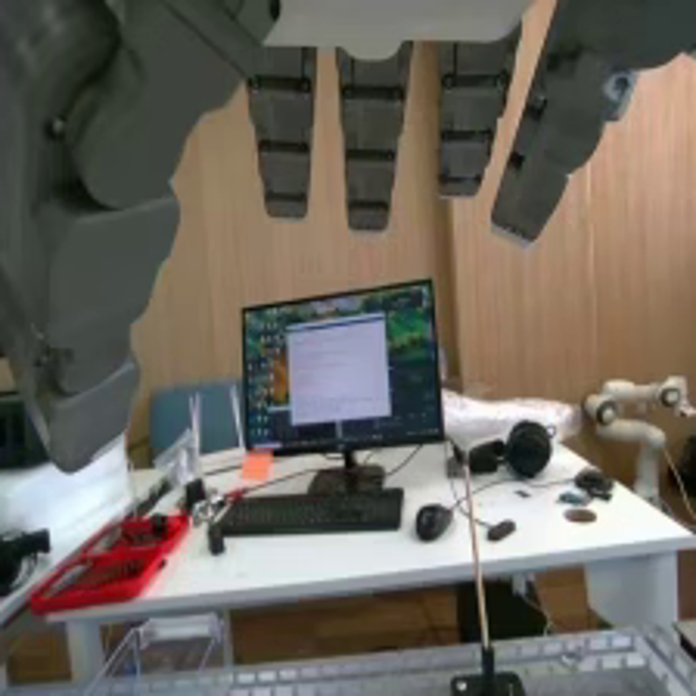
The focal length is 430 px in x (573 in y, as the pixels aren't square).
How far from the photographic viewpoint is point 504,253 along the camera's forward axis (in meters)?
2.480

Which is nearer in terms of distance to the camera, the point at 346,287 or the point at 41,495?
the point at 41,495

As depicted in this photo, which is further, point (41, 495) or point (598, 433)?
point (598, 433)

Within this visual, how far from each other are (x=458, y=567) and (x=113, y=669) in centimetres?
53.3

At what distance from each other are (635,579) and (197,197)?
2.730 m

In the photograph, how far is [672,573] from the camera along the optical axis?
2.402ft

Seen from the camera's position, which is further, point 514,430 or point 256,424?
point 256,424

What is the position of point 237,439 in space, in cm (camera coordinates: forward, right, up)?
(244.0, -65.7, -40.3)

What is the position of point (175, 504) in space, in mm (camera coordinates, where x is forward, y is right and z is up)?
(1156, -482, -326)

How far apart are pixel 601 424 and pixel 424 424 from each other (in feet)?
5.622

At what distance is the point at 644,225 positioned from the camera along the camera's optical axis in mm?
2562

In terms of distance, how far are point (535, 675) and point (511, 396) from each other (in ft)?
7.159

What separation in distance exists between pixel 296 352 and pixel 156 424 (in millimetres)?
1728

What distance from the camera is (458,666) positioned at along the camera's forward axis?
44.9cm

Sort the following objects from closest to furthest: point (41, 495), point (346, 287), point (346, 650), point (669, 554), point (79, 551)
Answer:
point (669, 554), point (79, 551), point (41, 495), point (346, 650), point (346, 287)

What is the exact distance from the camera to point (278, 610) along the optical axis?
214.9cm

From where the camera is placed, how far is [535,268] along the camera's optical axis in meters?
2.486

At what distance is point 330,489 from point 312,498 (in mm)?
63

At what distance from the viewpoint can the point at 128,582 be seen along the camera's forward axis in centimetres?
78.5

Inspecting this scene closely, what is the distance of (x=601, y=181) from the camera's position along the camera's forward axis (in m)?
2.547

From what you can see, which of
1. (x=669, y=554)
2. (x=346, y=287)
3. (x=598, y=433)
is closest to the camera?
(x=669, y=554)

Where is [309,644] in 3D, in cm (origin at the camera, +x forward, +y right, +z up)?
(192.0, -19.6, -102.0)

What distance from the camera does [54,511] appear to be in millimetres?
1074
